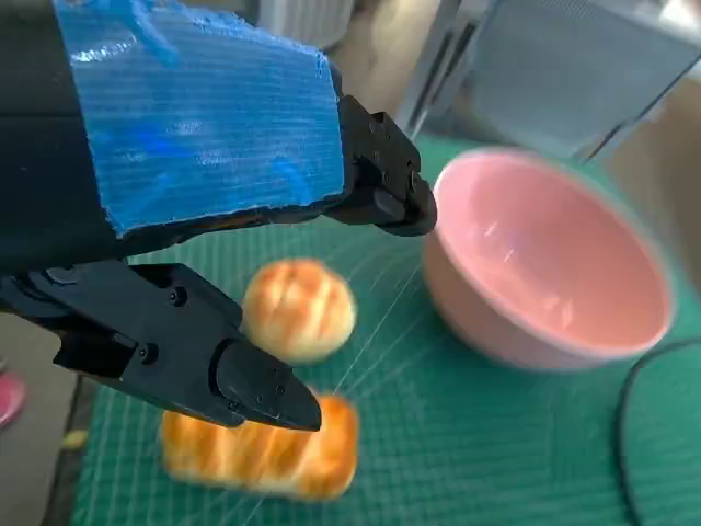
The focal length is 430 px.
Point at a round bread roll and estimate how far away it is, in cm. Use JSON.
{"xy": [299, 311], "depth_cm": 28.1}
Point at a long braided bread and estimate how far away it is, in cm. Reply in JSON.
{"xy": [263, 452], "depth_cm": 21.9}
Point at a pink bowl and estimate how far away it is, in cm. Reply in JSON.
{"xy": [548, 258], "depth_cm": 40.8}
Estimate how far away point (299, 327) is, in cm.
28.0
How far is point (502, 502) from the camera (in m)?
0.284
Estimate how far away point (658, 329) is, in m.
0.291
